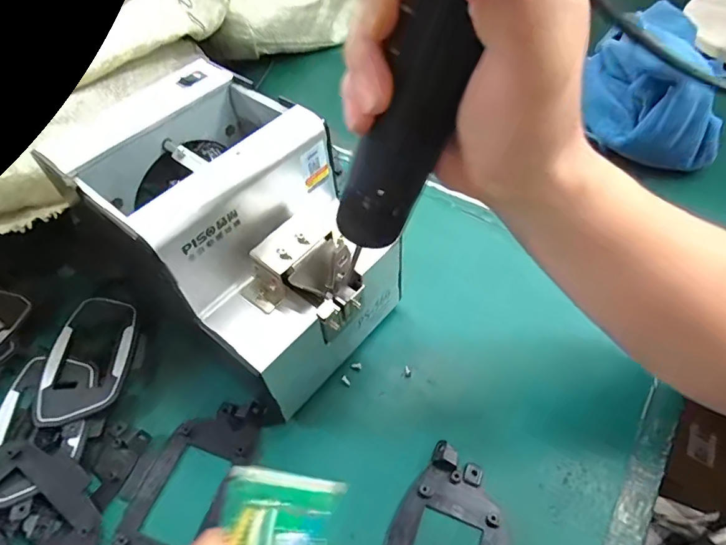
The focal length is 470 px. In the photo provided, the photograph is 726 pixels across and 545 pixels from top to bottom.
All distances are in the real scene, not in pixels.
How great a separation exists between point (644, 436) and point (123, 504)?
0.325 meters

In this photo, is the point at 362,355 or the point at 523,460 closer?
the point at 523,460

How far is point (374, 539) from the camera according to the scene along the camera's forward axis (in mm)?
269

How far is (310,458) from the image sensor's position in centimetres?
29.9

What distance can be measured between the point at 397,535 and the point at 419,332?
5.16 inches

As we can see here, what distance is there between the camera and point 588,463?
0.287m

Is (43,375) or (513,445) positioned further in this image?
(43,375)

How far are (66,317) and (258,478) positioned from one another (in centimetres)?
22.6

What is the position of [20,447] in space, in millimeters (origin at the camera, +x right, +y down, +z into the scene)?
(-212, 108, 290)

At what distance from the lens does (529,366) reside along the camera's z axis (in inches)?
12.73

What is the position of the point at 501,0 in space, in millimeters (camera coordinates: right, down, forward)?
(34, -67, 115)

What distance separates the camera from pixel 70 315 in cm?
35.9

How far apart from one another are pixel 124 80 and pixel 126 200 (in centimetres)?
16.0

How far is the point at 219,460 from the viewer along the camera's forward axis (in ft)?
0.988

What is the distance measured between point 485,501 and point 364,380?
10.6 cm

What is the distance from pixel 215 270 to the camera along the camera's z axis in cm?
28.6

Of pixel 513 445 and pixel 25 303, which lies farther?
pixel 25 303

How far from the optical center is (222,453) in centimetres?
30.3

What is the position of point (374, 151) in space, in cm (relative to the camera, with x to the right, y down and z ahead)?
(0.5, -4.7, 18.3)

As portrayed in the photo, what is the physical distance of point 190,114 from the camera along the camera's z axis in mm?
303

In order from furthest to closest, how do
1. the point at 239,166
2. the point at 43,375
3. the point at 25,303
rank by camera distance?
the point at 25,303 → the point at 43,375 → the point at 239,166

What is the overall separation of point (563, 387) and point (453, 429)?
0.263 ft

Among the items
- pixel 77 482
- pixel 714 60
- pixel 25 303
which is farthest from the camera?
pixel 714 60
